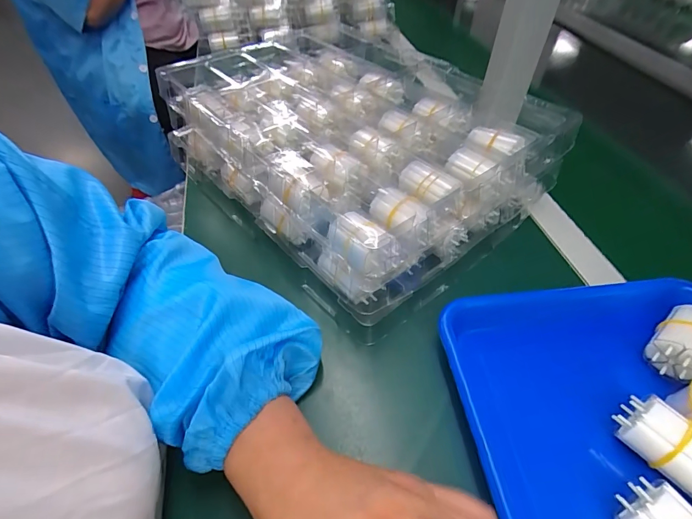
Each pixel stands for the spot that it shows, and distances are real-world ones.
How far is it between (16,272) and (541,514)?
0.373 m

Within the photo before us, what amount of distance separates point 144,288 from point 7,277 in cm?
7.9

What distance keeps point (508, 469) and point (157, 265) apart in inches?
12.26

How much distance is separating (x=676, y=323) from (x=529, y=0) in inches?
13.45

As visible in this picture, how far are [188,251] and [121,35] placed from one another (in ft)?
3.578

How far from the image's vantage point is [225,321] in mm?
265

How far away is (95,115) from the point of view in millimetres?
1207

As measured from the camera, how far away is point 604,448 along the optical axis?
0.291 m

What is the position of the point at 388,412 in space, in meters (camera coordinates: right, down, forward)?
(0.034, 0.120, 0.298)

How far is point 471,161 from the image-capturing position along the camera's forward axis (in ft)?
1.304

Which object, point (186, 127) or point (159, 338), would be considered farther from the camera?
point (186, 127)

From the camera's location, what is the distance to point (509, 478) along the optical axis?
291mm

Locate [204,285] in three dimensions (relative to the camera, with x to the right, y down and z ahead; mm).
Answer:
(-102, 19, 274)

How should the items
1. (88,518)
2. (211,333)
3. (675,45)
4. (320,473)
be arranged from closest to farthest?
(88,518) < (320,473) < (211,333) < (675,45)

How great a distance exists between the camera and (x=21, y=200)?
0.204m

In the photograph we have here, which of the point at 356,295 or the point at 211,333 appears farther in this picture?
the point at 356,295

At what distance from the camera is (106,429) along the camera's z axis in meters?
0.187

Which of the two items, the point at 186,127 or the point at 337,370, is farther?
the point at 186,127

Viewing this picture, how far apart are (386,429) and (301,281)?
15.8 cm

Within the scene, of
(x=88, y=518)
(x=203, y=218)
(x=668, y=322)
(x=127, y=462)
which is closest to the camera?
(x=88, y=518)

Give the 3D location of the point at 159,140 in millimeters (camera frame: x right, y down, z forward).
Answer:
(-591, -377, 1201)

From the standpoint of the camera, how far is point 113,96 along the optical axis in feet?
3.655

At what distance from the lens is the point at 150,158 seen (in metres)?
1.269
